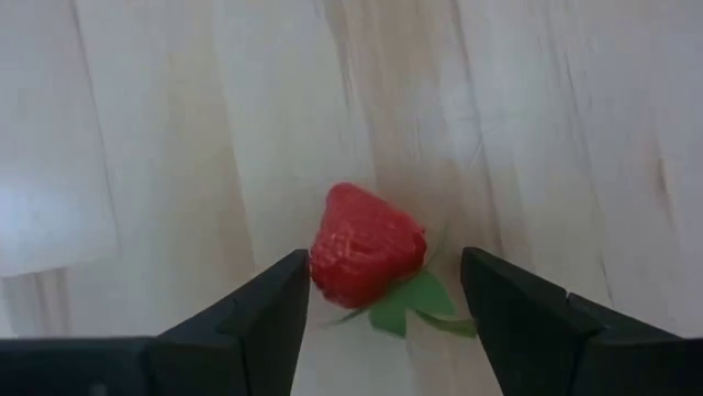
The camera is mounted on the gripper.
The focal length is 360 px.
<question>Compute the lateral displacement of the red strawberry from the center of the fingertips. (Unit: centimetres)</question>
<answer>left 0.7 cm</answer>
